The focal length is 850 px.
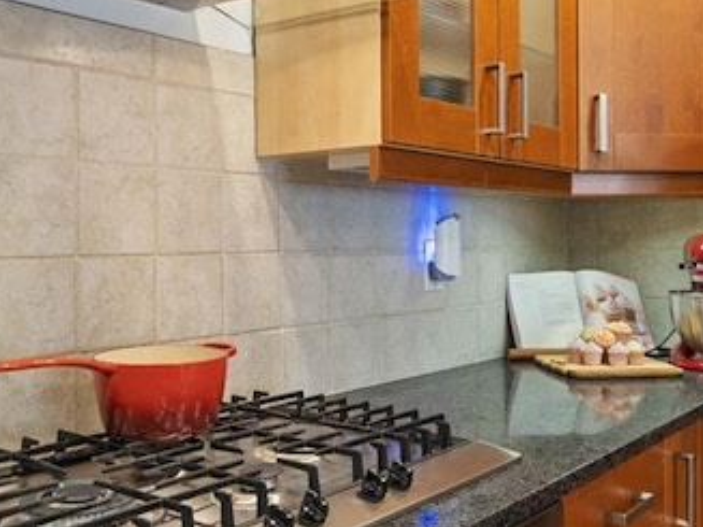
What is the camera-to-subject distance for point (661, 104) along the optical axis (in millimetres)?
2049

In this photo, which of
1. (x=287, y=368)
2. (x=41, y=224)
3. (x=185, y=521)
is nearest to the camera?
(x=185, y=521)

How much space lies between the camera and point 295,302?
1.70 m

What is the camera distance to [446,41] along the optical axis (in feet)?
5.24

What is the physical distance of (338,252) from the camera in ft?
5.90

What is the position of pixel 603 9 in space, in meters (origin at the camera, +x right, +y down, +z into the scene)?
(0.61, -0.61, 2.02)

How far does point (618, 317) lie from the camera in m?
2.33

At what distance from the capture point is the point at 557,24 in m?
1.96

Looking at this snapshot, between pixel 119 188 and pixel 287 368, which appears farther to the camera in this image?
pixel 287 368

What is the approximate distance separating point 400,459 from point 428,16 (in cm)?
82

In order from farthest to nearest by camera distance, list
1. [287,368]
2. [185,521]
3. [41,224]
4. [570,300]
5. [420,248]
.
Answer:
1. [570,300]
2. [420,248]
3. [287,368]
4. [41,224]
5. [185,521]

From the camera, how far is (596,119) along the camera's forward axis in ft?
6.61

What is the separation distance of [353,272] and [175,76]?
58 centimetres

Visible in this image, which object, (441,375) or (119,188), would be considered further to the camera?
(441,375)

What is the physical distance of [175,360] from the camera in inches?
52.0

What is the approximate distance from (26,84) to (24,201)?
0.17m

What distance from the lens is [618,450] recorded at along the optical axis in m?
1.34

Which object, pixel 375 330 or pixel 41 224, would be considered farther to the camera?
pixel 375 330

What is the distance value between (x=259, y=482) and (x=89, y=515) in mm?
184

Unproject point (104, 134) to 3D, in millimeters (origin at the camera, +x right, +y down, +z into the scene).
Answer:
(-395, -207, 1363)

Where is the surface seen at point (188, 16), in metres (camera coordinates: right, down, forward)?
(-0.29, -0.44, 1.49)

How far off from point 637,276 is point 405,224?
3.01ft

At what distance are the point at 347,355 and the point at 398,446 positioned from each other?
1.98 ft
